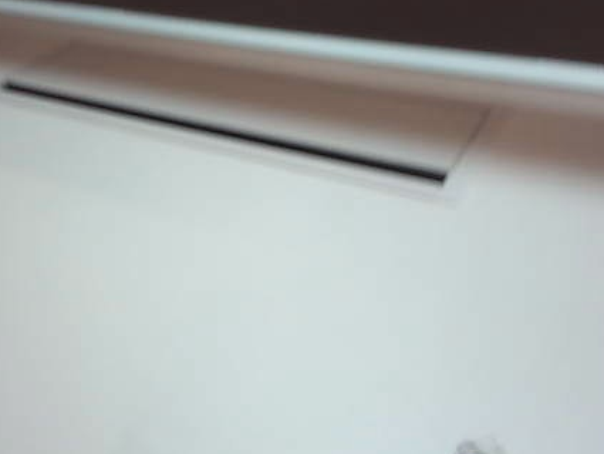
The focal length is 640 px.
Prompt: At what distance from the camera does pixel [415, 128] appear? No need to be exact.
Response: approximately 43 centimeters

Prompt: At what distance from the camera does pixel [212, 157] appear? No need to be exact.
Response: approximately 42 centimeters

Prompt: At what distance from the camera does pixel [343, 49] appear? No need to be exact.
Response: approximately 51 centimeters

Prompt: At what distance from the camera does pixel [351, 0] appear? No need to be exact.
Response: approximately 46 centimeters

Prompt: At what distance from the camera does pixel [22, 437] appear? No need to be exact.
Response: approximately 25 centimeters

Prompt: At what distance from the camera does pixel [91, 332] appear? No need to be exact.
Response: approximately 29 centimeters

